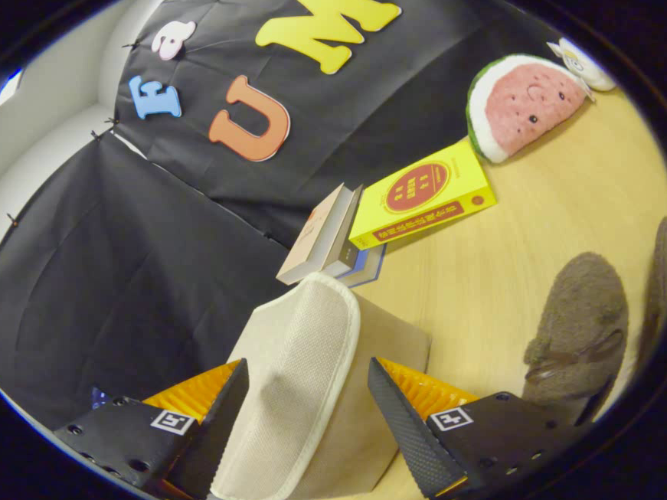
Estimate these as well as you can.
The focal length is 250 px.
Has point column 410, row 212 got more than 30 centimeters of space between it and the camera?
yes
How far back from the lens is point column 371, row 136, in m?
About 0.663 meters.
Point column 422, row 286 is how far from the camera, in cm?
33.6 centimeters.
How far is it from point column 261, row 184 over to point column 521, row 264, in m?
I get 0.898 meters.
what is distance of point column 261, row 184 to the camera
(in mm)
Its depth is about 902 millimeters.
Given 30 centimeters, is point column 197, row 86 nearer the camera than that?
no
